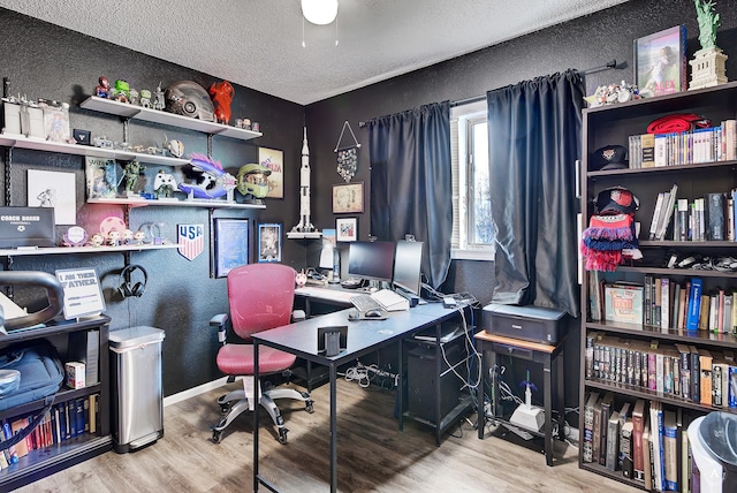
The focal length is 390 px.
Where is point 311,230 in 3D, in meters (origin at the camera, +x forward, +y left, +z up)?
(3.88, 0.57, 0.16)

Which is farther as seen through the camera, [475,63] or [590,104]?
[475,63]

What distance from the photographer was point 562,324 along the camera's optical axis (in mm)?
2381

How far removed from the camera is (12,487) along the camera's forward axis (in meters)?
2.03

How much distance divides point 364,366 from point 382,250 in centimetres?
116

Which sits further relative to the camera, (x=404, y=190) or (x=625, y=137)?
(x=404, y=190)

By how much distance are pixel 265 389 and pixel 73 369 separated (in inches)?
52.2

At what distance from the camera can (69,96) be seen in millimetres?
2551

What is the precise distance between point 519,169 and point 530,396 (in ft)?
4.96

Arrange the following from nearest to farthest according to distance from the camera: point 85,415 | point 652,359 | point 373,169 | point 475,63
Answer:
point 652,359, point 85,415, point 475,63, point 373,169

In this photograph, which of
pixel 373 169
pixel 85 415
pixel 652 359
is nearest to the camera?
pixel 652 359

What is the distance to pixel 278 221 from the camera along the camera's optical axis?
12.7 feet

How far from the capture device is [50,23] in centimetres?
246

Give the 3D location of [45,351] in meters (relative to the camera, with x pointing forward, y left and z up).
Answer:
(2.28, 1.90, -0.62)

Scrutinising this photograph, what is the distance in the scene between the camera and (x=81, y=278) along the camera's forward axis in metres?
2.43

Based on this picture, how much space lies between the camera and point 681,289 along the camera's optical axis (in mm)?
2049

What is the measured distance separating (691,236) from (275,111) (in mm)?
3406

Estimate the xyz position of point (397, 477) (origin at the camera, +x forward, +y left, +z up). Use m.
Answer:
(2.12, -0.16, -1.26)

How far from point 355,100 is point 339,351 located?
2.66 m

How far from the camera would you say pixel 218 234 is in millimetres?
3359

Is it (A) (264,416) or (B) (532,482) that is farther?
(A) (264,416)

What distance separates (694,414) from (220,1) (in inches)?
136

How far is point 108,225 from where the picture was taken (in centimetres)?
272
